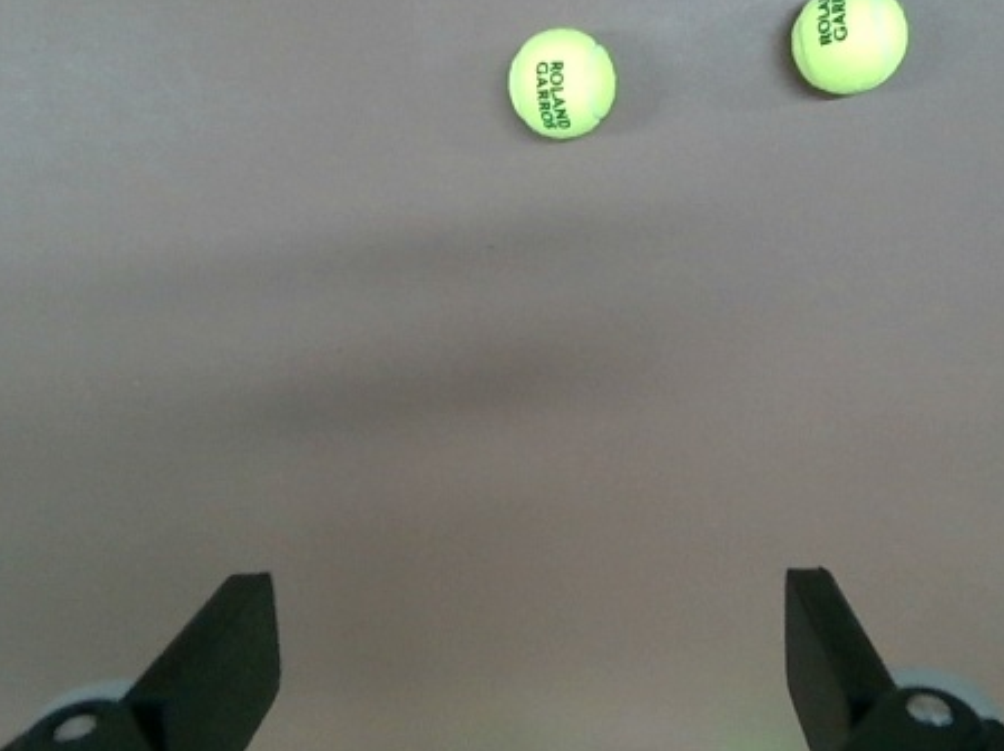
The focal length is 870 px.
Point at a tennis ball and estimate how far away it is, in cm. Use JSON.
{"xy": [848, 32], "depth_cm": 50.9}
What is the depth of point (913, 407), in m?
0.62
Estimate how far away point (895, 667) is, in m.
0.66
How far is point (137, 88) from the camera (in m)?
0.60
